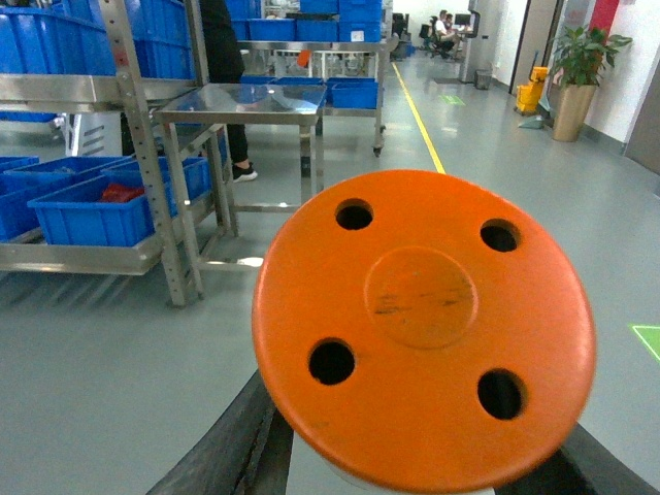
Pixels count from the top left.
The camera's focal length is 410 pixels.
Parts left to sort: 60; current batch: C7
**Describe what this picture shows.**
A round orange object with four dark holes is held up close to the camera in a large indoor workspace with metal shelving, blue bins and a gray floor.

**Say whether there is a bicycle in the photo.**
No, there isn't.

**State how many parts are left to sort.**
There are 60 parts left to sort.

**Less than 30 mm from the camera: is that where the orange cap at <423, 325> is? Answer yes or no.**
No.

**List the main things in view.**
Orange round part, gripper, metal table, shelves, blue bins, potted plant, people

